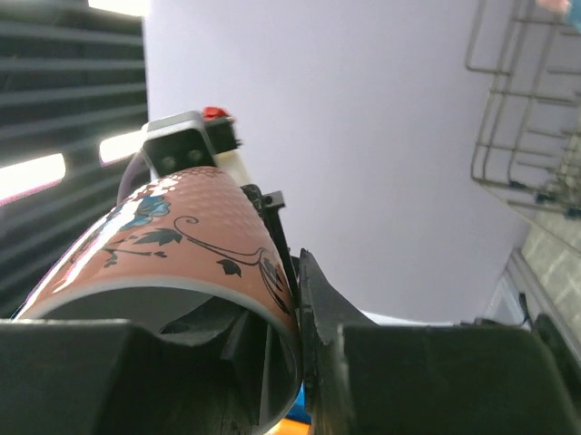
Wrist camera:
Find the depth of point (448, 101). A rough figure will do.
Roughly 66 centimeters.
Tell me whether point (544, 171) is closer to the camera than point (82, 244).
No.
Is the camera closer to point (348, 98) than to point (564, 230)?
No.
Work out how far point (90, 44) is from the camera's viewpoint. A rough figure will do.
Roughly 224 centimeters.
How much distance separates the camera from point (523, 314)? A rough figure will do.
Roughly 64 centimeters.
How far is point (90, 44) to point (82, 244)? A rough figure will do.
Roughly 270 centimeters.
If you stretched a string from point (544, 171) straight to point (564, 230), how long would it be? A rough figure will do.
Roughly 14 centimeters.
